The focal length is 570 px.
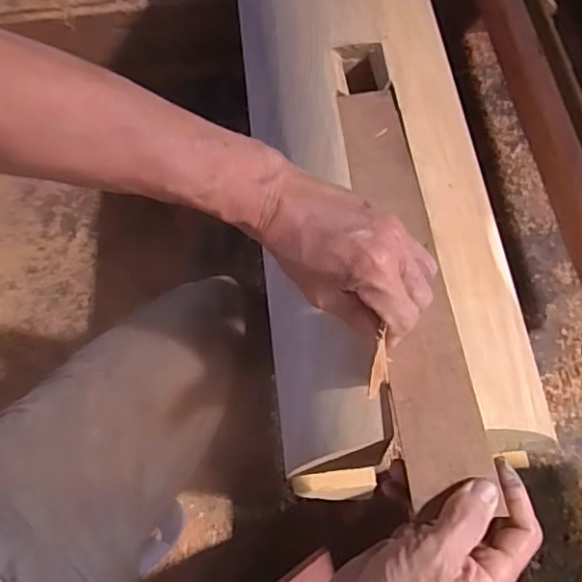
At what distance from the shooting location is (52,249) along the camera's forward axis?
91.1 cm

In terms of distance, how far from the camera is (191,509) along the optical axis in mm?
718

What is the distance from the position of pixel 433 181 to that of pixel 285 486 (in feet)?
1.423

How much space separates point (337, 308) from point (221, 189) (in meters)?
0.112

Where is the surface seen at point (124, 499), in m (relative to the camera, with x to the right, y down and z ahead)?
(-0.138, 0.174, 0.476)

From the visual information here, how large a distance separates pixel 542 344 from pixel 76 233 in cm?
73.3

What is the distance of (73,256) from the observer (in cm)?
90.3

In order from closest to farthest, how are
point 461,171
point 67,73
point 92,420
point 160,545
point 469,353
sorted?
point 67,73
point 469,353
point 92,420
point 461,171
point 160,545

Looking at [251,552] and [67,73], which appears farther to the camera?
[251,552]

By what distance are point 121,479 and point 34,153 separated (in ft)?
0.923

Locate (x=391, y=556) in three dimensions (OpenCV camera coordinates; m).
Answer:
(0.059, 0.155, 0.334)

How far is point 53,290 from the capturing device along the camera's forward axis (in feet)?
2.877

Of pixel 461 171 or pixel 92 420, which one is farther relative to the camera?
pixel 461 171

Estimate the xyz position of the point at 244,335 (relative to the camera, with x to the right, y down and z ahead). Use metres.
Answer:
(-0.043, 0.042, 0.531)

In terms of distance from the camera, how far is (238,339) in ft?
1.746

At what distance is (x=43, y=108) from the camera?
11.92 inches

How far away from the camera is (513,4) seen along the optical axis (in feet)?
2.404

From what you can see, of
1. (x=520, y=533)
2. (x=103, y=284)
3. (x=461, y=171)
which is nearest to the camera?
(x=520, y=533)

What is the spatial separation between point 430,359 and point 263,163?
0.182 metres

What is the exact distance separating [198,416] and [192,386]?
27mm

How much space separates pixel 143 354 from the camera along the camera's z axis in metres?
0.501

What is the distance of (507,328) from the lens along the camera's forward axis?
0.457m

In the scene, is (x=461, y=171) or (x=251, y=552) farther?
(x=251, y=552)
